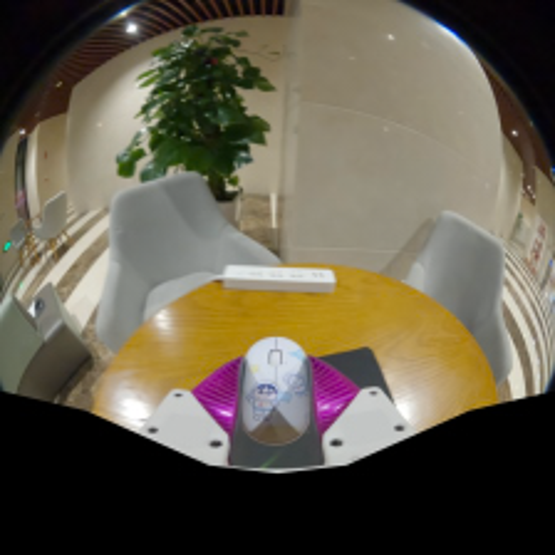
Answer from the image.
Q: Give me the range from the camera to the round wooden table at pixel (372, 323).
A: 399 mm
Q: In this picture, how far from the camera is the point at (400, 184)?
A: 769 mm
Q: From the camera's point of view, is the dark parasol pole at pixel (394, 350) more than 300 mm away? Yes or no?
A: no dark parasol pole in view
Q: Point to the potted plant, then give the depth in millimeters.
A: (209, 105), 848 mm
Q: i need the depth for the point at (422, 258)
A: 809 mm
